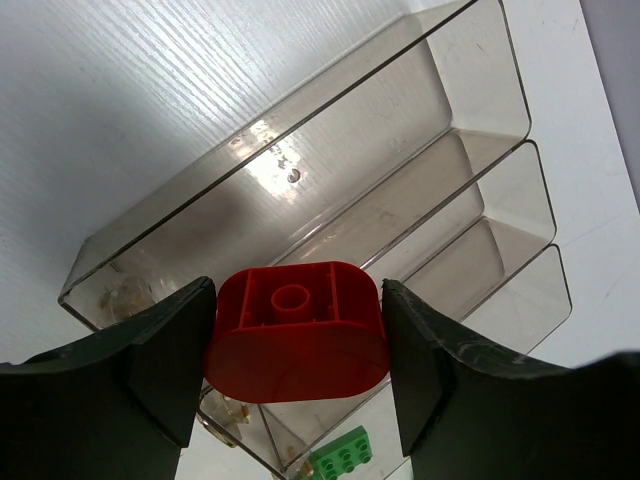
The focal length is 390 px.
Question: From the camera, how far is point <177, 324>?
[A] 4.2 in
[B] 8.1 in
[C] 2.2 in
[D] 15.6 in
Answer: A

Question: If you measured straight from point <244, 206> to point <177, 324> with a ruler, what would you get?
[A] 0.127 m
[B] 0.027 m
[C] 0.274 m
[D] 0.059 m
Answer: A

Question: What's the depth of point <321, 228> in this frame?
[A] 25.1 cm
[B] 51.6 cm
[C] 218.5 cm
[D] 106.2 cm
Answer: A

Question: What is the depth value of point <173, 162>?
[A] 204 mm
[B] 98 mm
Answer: A

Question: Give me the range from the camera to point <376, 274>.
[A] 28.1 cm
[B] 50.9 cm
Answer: A

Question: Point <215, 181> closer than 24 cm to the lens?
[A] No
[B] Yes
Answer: B

